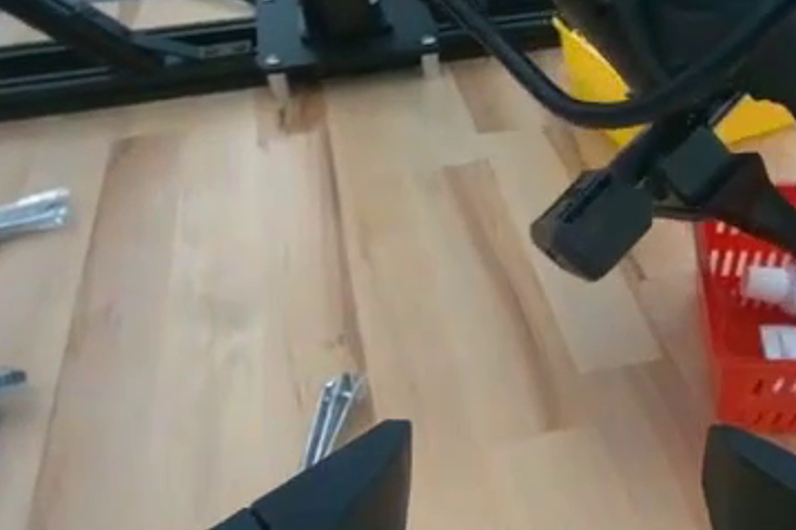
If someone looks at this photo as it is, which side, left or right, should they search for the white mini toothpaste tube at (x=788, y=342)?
Right
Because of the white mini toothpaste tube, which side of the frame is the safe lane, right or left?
Left
